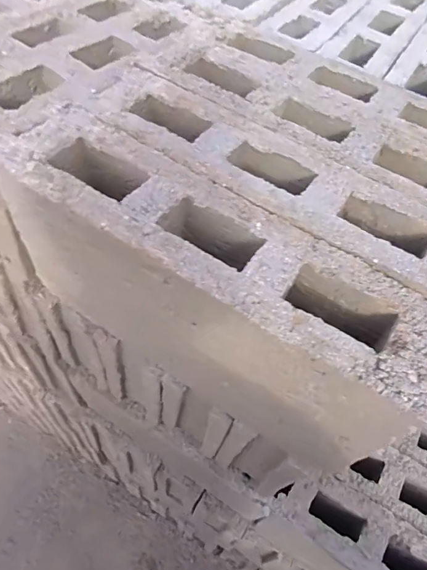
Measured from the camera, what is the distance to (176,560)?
1.208m

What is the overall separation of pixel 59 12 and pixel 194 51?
0.221m

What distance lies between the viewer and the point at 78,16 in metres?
0.561

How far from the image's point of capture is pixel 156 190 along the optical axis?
1.131 ft

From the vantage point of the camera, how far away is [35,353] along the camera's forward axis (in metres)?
0.733

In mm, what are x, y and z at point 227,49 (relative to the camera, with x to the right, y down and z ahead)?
(17, -287, 506)

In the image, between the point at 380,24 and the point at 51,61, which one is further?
the point at 380,24

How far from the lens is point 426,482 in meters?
0.618

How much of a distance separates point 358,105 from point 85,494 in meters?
1.344

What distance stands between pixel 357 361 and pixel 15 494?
1400mm

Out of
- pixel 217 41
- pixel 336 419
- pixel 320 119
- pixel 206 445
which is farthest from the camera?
pixel 206 445

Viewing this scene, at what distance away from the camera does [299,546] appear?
0.733m

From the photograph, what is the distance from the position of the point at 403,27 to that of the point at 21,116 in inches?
22.82

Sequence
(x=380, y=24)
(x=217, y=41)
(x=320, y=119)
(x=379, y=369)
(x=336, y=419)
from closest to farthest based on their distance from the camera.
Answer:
(x=379, y=369)
(x=336, y=419)
(x=320, y=119)
(x=217, y=41)
(x=380, y=24)

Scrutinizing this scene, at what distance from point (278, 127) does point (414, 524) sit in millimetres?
585

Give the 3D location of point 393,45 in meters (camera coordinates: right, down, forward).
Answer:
(0.262, -0.348, 0.596)

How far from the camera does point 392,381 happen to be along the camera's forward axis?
0.882ft

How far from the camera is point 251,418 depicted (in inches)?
17.02

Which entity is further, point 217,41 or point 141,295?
point 217,41

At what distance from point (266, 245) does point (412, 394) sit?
0.491 ft

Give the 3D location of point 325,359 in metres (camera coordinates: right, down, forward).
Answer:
(0.076, 0.050, 0.271)

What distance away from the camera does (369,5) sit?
2.196 feet
